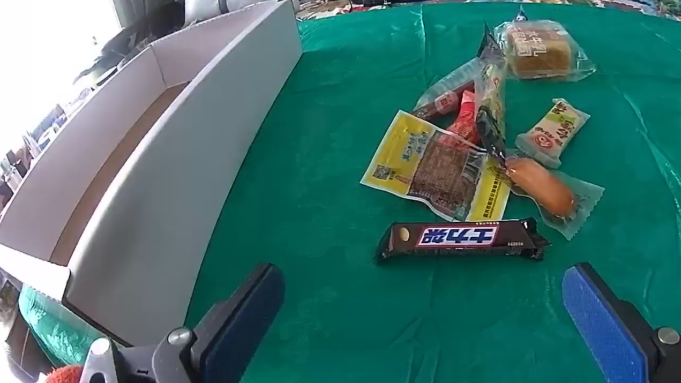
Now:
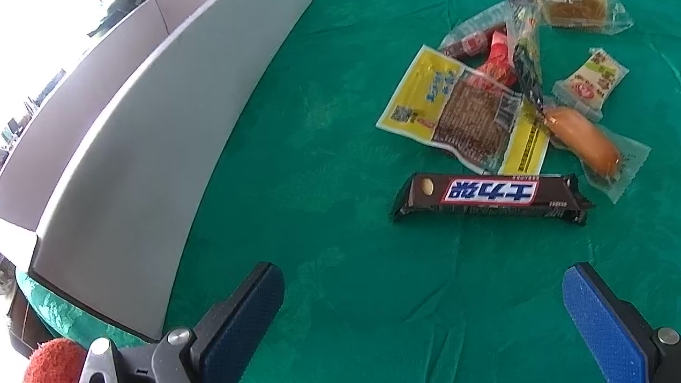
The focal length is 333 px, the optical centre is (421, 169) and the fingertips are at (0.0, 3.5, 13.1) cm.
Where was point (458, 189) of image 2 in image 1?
[429, 235]
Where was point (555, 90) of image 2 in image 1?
[518, 143]
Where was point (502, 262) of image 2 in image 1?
[470, 294]
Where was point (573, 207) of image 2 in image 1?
[529, 246]
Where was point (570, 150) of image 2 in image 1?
[529, 196]
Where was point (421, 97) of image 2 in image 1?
[398, 157]
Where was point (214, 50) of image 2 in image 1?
[216, 111]
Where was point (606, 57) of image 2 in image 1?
[567, 106]
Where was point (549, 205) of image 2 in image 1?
[507, 246]
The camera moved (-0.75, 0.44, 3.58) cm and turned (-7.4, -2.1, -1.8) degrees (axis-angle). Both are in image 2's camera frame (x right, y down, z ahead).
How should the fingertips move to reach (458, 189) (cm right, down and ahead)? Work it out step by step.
Same point in image 1: (429, 235)
Lens distortion: small
With the camera's turn undone = (429, 235) rotated by (7.4, 2.1, 1.8) degrees = (440, 192)
Disparity in x = 440 − 458 = -18 px
Pixels from centre = 440 − 421 = 19 px
Depth = (focal length × move right − pixels from centre × move ahead) ÷ disparity = (333 × (-0.75) − 19 × 3.58) ÷ (-18) = (-249.75 − 68.02) ÷ (-18) = -317.77 ÷ (-18) = 17.7 cm
Right of the camera = (x − centre x) × depth ÷ focal length = (458 − 421) × 17.7 ÷ 333 = 2.0 cm
Down from the camera = (y − centre y) × depth ÷ focal length = (189 − 169) × 17.7 ÷ 333 = 1.1 cm
From the fingertips = (right, down, depth) − fingertips = (2.0, 1.1, 17.7) − (0.0, 3.5, 13.1) = (2.0, -2.4, 4.6) cm
Between the fingers? no
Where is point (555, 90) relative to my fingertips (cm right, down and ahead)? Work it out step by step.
Same point in image 1: (518, 143)
Lens distortion: too large to triangulate
Depth ≈ 23.0 cm
Right of the camera ≈ 10.1 cm
Down from the camera ≈ -5.9 cm
From the fingertips = (right, down, depth) − fingertips = (10.1, -5.9, 23.0) − (0.0, 3.5, 13.1) = (10.1, -9.4, 9.9) cm
Between the fingers? no
